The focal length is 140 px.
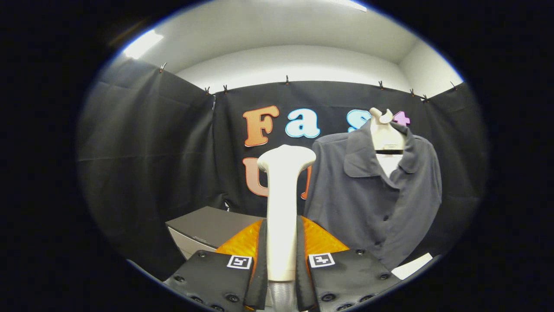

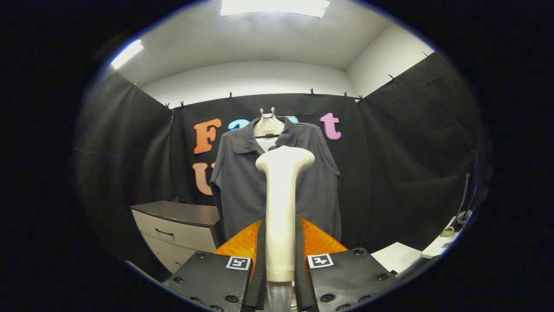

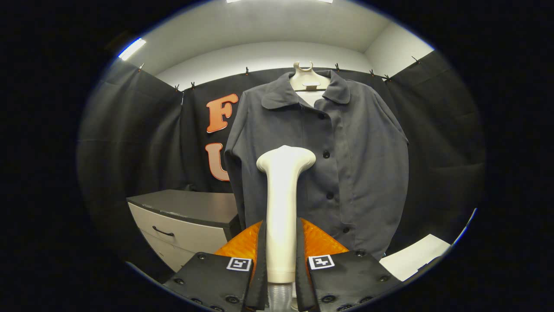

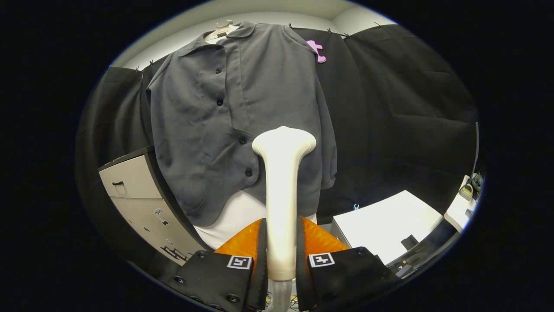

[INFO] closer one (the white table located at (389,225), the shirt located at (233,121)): The shirt.
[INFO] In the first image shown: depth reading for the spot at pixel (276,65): 1.19 metres.
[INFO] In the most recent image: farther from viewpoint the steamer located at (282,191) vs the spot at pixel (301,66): The spot at pixel (301,66).
